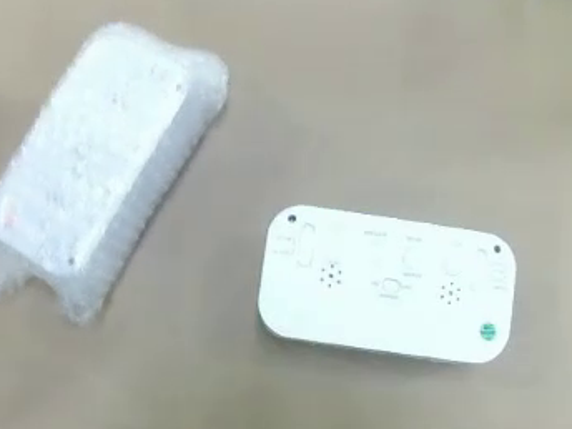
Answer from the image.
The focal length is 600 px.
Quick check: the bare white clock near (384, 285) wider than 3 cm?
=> yes
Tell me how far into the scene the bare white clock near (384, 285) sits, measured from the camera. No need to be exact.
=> 30 cm
